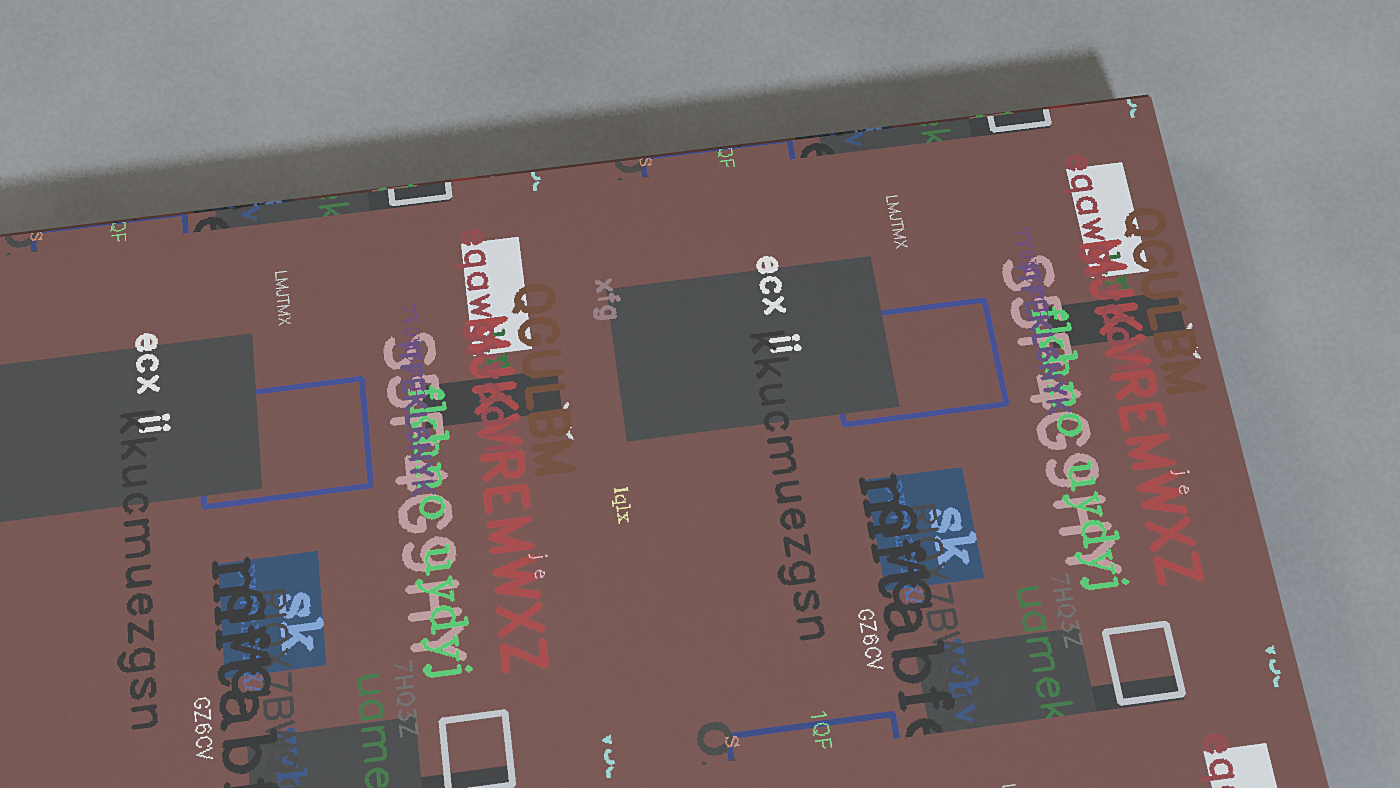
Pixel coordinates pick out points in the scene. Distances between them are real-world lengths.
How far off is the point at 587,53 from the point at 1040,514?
0.10 meters

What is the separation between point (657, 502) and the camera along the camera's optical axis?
0.31m

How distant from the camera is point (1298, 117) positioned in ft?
1.16

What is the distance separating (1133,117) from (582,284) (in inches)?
3.19

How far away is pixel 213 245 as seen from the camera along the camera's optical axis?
0.33m

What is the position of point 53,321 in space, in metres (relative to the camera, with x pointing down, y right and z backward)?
(-0.010, -0.087, -0.323)

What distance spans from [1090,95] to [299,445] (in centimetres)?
12.8

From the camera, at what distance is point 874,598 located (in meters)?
0.30

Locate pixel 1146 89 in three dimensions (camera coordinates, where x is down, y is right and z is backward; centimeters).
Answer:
(-4.5, 6.6, -35.4)

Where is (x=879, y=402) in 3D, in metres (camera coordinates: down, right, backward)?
(0.001, 0.024, -0.317)

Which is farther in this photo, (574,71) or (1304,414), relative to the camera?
(574,71)

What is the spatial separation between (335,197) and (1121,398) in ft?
0.36

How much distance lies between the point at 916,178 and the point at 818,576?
6.1 centimetres

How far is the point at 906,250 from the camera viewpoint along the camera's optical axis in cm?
32.7

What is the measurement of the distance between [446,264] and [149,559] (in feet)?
0.18

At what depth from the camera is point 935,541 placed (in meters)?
0.31

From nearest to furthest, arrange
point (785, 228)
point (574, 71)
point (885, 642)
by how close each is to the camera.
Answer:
point (885, 642) < point (785, 228) < point (574, 71)

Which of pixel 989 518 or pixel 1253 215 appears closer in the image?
pixel 989 518

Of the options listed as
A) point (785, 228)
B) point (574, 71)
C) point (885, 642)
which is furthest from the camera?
point (574, 71)

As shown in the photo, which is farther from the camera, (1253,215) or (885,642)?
(1253,215)

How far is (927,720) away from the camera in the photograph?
0.978 ft

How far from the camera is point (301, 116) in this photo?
353 mm

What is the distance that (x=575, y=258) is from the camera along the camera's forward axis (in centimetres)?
32.6
